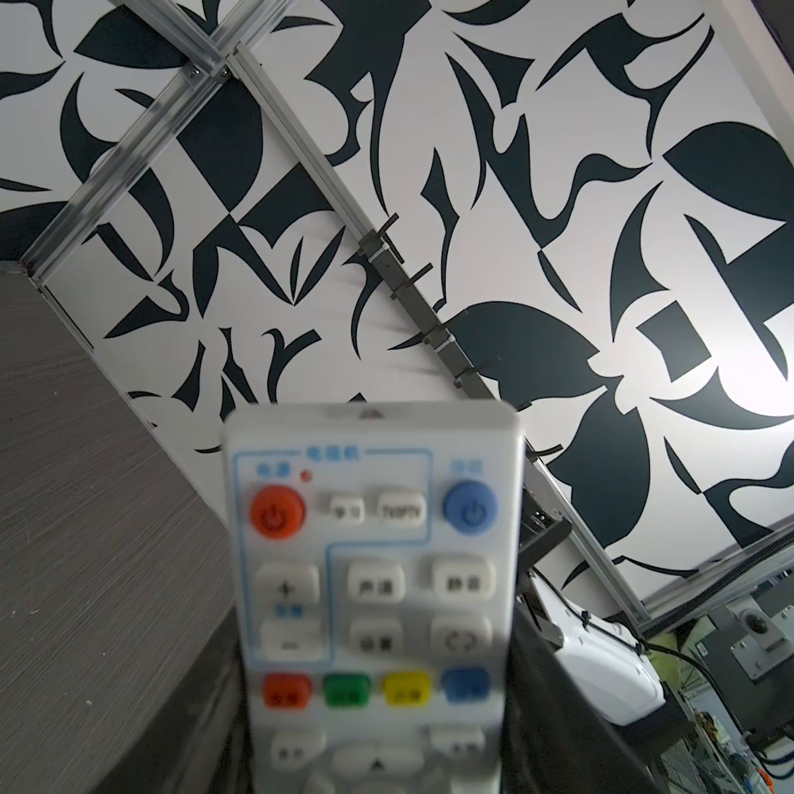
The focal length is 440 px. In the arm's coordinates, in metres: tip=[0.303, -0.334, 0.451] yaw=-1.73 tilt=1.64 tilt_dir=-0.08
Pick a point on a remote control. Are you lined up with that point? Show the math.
Remote control: pixel (372, 494)
Going straight down, the gripper lands: left of the picture
Gap right in the picture ≈ -0.029 m (measured parallel to the ground, though from here the point appears right of the landing spot)
Gap up in the picture ≈ -0.010 m
Picture right, in the arm's axes = (cos(yaw), sin(yaw)) = (cos(-1.73), sin(-1.73)) = (-0.159, -0.987)
Picture up, in the arm's axes = (-sin(yaw), cos(yaw)) = (0.987, -0.159)
Move = gap right × picture right + gap up × picture up = -0.029 × (-0.159, -0.987) + (-0.010) × (0.987, -0.159) = (-0.005, 0.030) m
Goal = tip + move = (0.303, -0.334) + (-0.005, 0.030) = (0.298, -0.304) m
Distance to move = √((-0.005)² + 0.030²) = 0.030 m
Lined up (within 0.02 m)? 0.030 ≥ 0.02, so no
